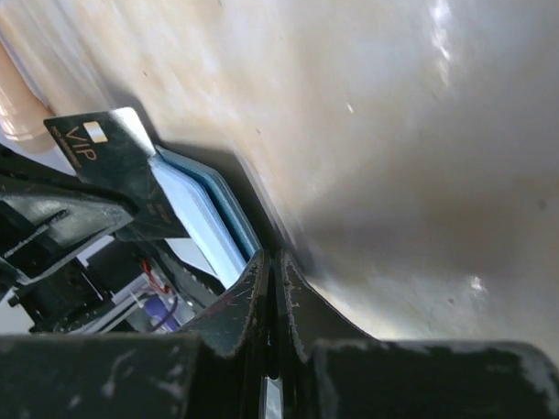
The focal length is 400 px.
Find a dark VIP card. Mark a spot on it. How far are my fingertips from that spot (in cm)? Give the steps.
Where the fingertips would meet: pixel (274, 256), depth ≈ 14.9 cm
Dark VIP card: pixel (103, 139), depth ≈ 19.5 cm
Ahead = object depth − fingertip depth = 19.5 − 14.9 = 4.6 cm
Right of the fingertips ≈ -8.6 cm
Down from the fingertips ≈ -5.1 cm
Distance = √(ahead² + right² + down²) = √(4.6² + (-8.6)² + (-5.1)²) = 11.0 cm
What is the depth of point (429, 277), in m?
0.099
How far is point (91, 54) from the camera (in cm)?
19.2
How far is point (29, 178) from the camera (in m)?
0.221
